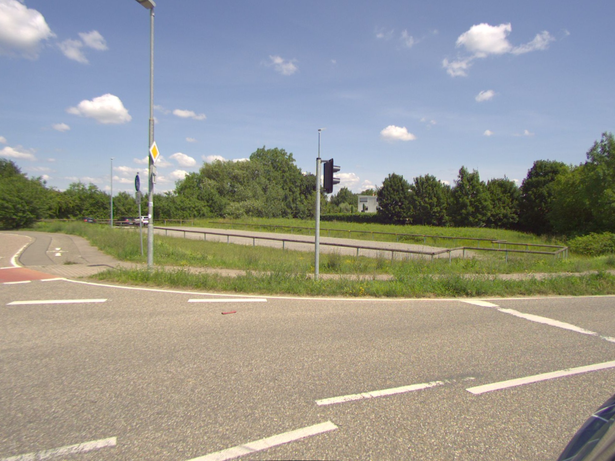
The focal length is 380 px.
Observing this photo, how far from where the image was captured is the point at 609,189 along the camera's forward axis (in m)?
33.6

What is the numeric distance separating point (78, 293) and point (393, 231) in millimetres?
42313

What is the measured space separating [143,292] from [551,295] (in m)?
9.18

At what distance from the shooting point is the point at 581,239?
32.5m

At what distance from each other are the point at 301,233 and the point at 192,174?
3902cm

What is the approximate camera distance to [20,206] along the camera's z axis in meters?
29.8

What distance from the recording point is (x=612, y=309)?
7579 millimetres

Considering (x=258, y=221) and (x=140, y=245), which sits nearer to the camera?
(x=140, y=245)

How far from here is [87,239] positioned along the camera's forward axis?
20.5 metres

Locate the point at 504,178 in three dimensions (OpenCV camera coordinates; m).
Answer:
(33.71, -8.52, 66.06)

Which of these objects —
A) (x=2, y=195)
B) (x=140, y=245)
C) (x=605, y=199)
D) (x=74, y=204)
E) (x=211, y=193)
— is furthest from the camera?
(x=211, y=193)

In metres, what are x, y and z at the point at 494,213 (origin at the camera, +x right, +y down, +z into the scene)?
(30.35, -2.68, 62.82)

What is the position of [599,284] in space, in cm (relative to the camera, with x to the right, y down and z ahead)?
(753, 133, 1008)

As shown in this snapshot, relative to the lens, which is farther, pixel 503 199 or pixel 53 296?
pixel 503 199

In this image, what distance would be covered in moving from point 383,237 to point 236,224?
27.0m

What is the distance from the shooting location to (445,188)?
70965mm

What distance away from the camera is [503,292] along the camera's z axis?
897 centimetres

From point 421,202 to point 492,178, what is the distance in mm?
12500

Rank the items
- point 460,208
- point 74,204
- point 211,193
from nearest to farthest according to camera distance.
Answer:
point 74,204 → point 460,208 → point 211,193

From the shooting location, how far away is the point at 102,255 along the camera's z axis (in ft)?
47.3

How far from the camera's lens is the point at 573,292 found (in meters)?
9.48

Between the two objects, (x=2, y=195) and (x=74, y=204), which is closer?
(x=2, y=195)

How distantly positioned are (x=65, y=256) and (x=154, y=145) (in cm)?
752
